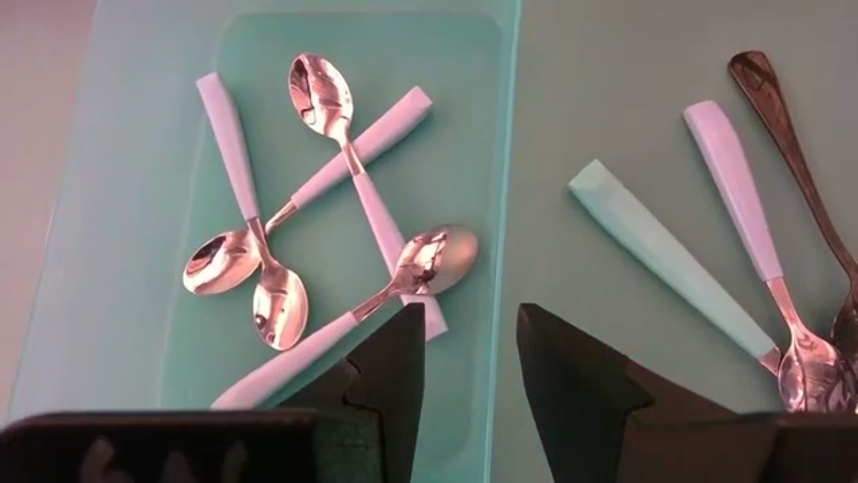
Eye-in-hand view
Is the teal bin located at column 122, row 242 left or right of the robot hand?

left

What forward advance puts the fingertips level with the teal bin located at column 122, row 242? Roughly is fine.

13 cm

